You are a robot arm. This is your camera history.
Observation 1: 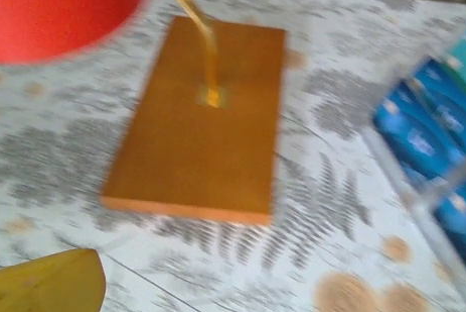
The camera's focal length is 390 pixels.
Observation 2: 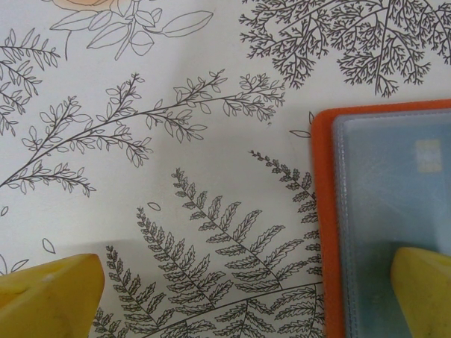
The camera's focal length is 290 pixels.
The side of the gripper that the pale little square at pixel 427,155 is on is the right.
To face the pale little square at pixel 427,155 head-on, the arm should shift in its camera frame up.
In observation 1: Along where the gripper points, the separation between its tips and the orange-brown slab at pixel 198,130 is 209 millimetres.
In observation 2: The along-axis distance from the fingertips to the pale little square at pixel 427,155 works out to 14 millimetres.
